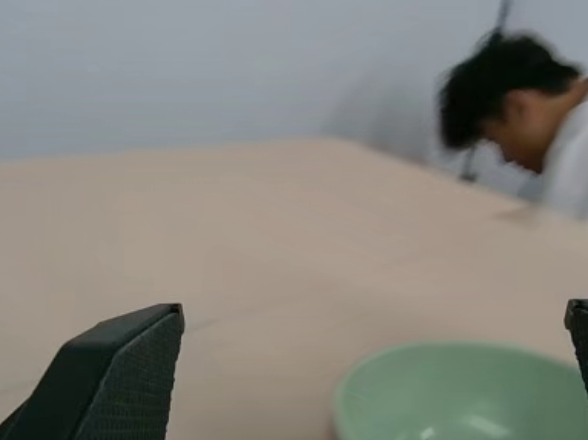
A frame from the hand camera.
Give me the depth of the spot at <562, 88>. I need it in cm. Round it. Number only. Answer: 93
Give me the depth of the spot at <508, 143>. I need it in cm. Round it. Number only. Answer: 96
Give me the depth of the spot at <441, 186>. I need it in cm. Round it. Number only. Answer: 92
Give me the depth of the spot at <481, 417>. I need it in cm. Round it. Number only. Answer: 28
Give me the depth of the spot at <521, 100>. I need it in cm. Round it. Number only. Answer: 94
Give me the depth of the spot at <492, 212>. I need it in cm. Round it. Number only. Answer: 84
